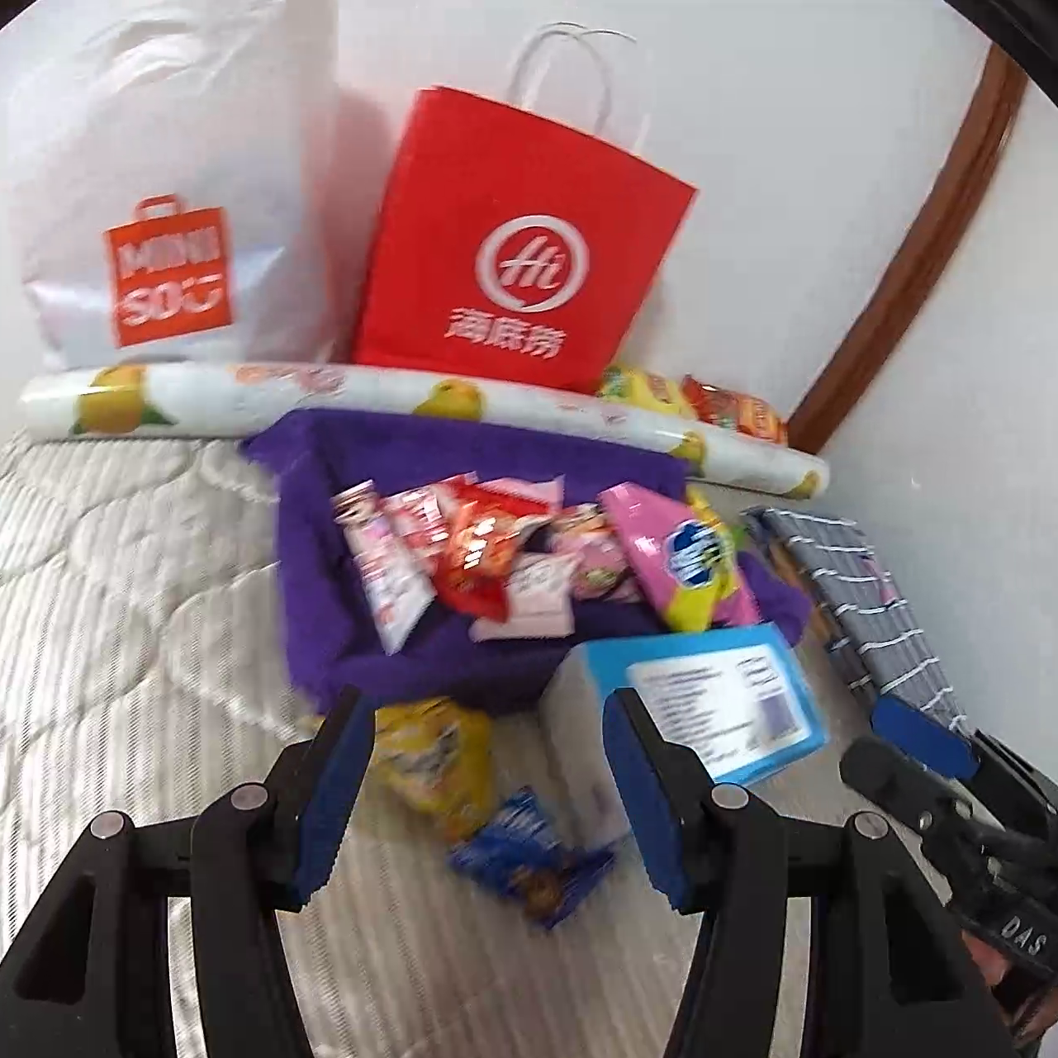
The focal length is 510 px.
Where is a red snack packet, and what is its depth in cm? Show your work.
Location: (490, 522)
Edge pixels: (471, 615), (502, 491)
Size in the image = sqrt((502 - 471)^2 + (615 - 491)^2) = 128 px
Real size: about 7.0 cm
Distance from the camera = focal length * real size / size in the image = 510 * 7.0 / 128 = 27.9 cm
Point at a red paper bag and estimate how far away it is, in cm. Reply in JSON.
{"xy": [522, 235], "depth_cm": 31.5}
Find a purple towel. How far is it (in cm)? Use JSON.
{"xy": [320, 451], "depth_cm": 30.1}
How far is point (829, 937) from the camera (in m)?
0.049
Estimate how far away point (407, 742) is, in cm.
18.0
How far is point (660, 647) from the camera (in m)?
0.242
